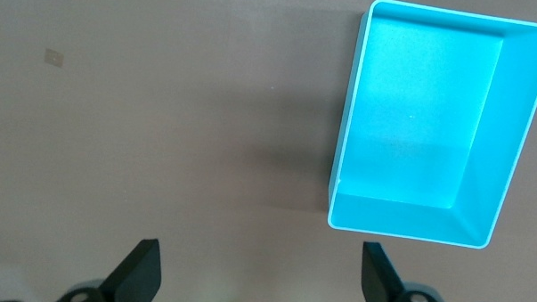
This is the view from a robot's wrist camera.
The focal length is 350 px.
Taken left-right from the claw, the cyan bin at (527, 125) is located 329 millimeters right.
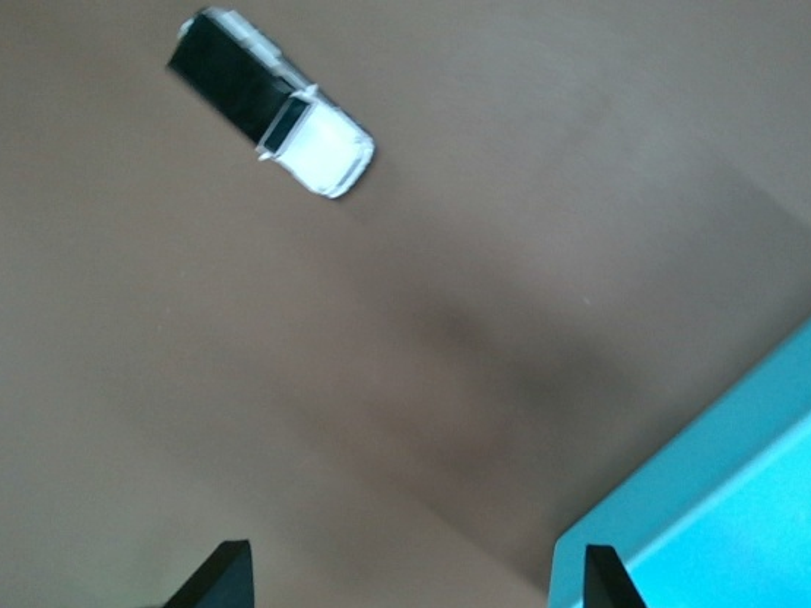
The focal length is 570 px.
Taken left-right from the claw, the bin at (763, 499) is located 240 millimeters right.
